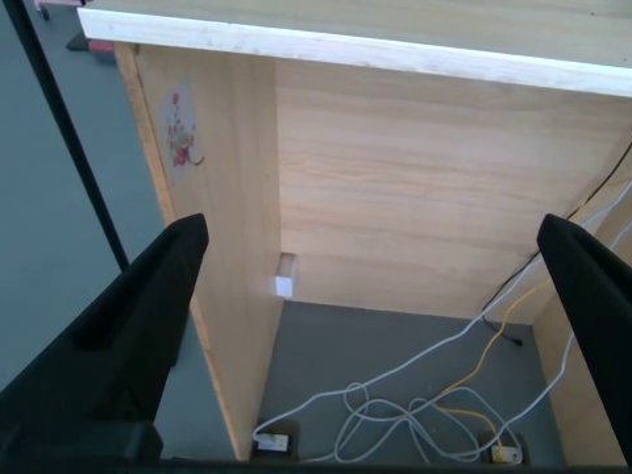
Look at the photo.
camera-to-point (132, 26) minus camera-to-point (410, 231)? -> -31.1 inches.
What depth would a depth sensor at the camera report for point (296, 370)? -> 46.0 inches or so.
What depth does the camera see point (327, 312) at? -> Point (327, 312) sits about 50.0 inches away.
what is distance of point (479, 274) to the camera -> 44.2 inches from the camera.
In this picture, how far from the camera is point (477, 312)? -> The depth is 48.6 inches.
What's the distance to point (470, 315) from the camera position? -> I'd estimate 48.9 inches.
